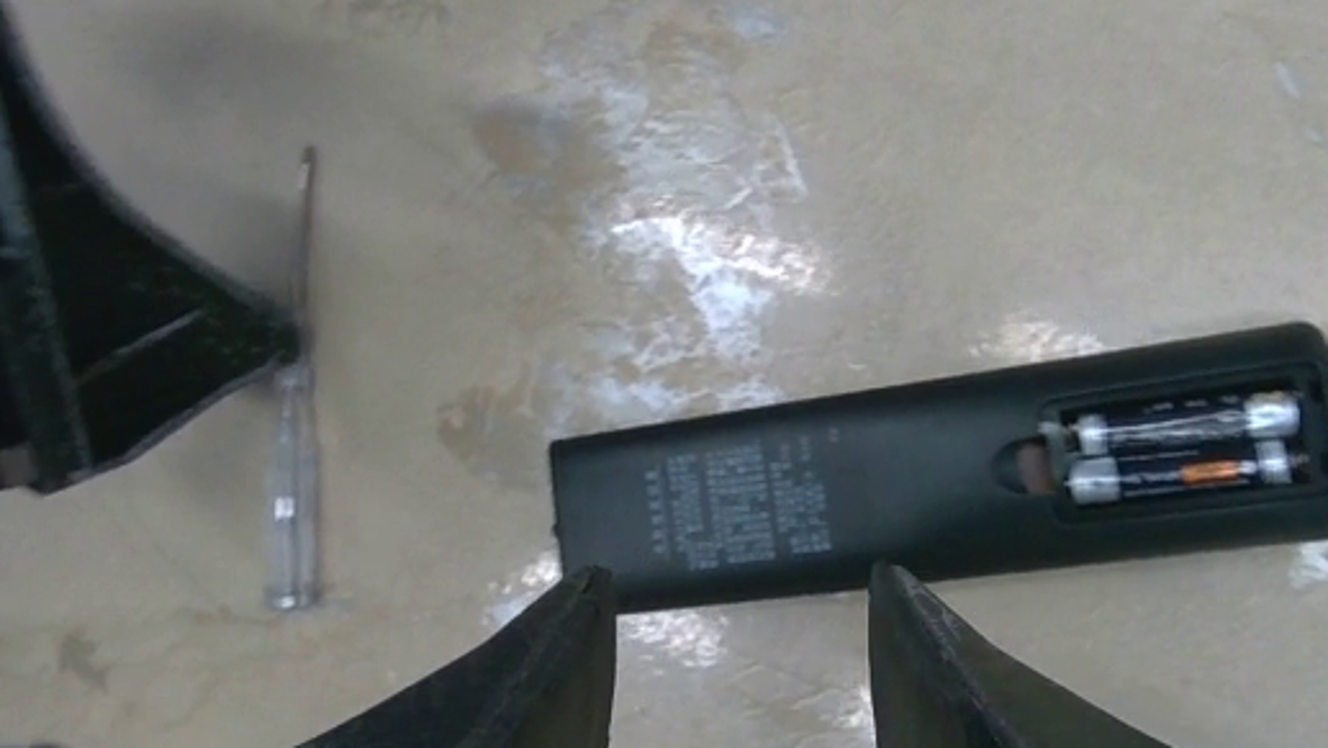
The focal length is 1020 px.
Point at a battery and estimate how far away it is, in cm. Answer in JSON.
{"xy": [1185, 422], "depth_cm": 20.9}
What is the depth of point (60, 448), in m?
0.211
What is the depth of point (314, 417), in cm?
29.4
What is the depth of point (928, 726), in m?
0.100
